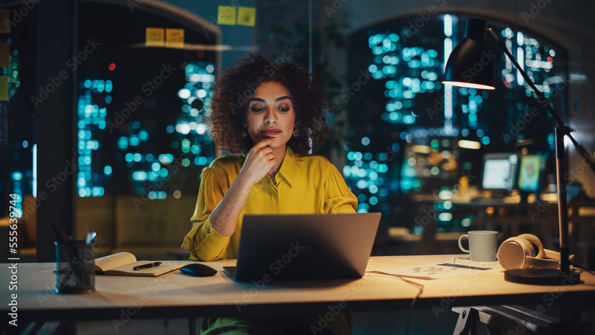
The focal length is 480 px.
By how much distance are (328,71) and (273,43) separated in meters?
0.61

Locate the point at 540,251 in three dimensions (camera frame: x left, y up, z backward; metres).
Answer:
(-0.72, -0.25, -1.43)

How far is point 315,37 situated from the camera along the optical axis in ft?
13.0

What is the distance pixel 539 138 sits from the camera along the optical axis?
4.43 m

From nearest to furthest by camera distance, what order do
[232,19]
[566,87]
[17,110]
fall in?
[17,110] < [232,19] < [566,87]

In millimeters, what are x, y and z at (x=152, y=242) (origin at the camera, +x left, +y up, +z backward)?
(1089, -563, -3615)

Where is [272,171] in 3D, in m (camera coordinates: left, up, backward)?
(0.10, -0.01, -1.84)

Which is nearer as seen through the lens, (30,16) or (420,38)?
(30,16)

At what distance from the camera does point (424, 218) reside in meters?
4.77

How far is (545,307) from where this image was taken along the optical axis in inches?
147

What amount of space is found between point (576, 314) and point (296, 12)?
3232 mm

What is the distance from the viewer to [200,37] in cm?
363

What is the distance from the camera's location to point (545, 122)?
4.42 meters

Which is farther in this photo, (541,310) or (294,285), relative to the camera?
(541,310)

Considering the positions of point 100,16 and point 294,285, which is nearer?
point 294,285

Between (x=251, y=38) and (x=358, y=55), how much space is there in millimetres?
1325

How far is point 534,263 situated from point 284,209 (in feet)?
2.79

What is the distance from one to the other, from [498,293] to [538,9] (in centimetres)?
439

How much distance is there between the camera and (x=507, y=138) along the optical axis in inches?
179

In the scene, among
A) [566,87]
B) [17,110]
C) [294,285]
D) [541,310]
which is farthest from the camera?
[566,87]

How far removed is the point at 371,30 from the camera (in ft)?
15.5

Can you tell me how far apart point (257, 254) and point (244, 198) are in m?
0.37

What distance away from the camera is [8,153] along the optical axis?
312 cm
